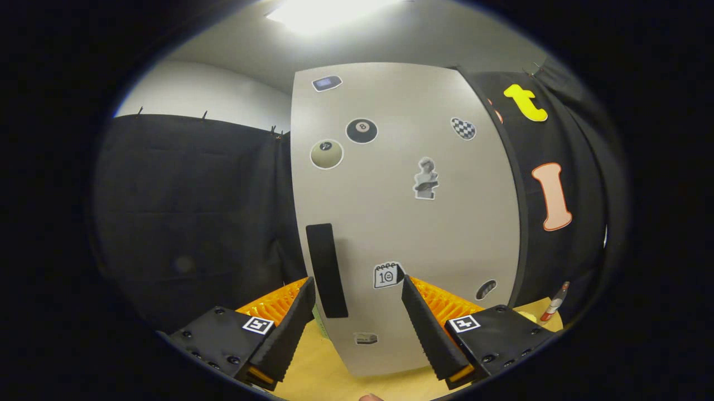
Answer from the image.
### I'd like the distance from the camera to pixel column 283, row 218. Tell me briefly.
The depth of pixel column 283, row 218 is 105.7 cm.

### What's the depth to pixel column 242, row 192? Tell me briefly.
From the viewpoint of this photo, pixel column 242, row 192 is 96.4 cm away.

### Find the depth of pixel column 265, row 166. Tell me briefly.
Seen from the camera, pixel column 265, row 166 lies at a depth of 112.4 cm.

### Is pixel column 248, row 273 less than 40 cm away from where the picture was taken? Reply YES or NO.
NO

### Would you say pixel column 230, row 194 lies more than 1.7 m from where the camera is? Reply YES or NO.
NO

